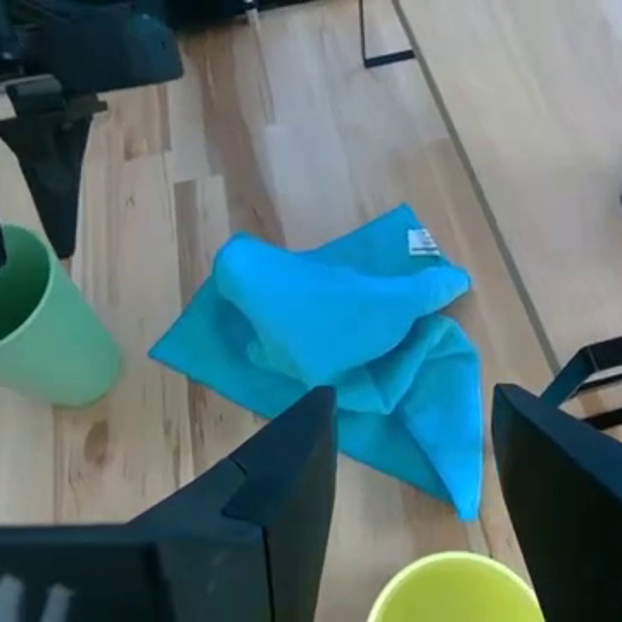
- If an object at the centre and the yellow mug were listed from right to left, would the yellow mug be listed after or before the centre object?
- before
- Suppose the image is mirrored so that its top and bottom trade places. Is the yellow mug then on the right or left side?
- right
